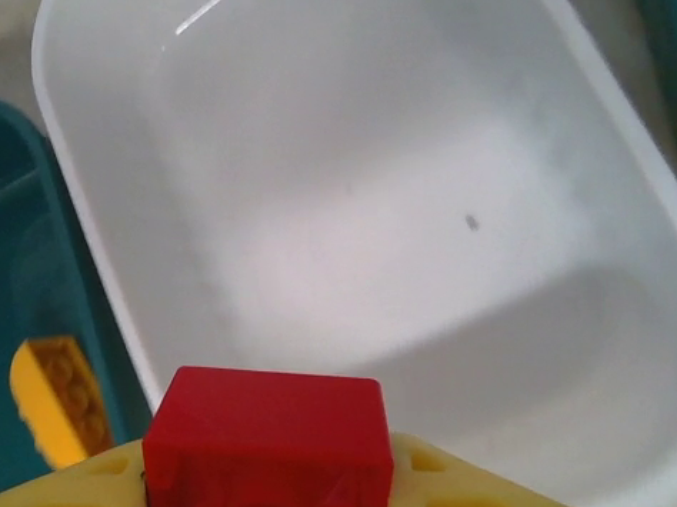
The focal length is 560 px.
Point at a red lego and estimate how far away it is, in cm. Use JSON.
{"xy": [270, 464], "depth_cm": 7.0}
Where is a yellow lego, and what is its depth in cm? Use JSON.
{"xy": [52, 380], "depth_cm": 25.4}
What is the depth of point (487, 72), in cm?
20.7
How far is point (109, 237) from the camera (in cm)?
21.0
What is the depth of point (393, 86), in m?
0.227
